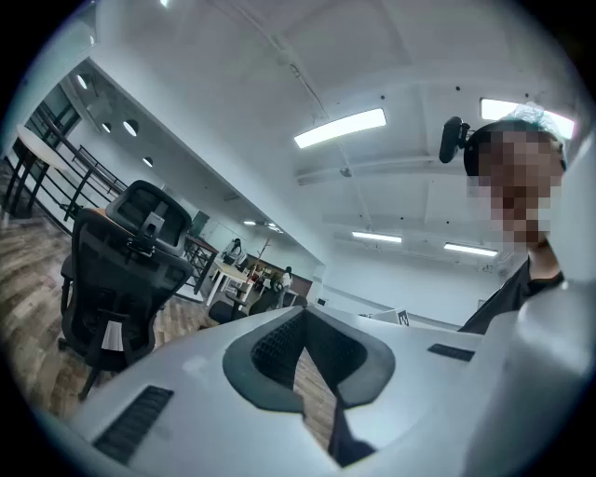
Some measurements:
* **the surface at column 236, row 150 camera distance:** 91.4 inches
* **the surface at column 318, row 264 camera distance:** 197.6 inches
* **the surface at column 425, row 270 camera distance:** 118.4 inches
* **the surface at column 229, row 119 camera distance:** 82.0 inches
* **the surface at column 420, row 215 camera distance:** 100.8 inches
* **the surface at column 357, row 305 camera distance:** 143.6 inches
